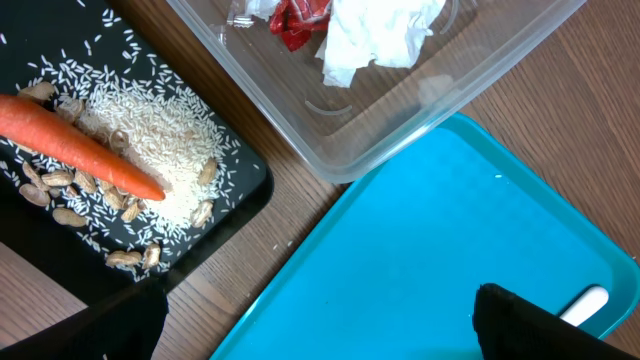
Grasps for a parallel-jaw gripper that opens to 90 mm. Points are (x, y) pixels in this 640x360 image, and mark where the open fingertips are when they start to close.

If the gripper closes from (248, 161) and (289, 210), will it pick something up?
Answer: No

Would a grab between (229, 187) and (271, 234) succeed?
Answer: Yes

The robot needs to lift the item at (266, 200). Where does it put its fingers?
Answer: [[222, 193], [265, 239]]

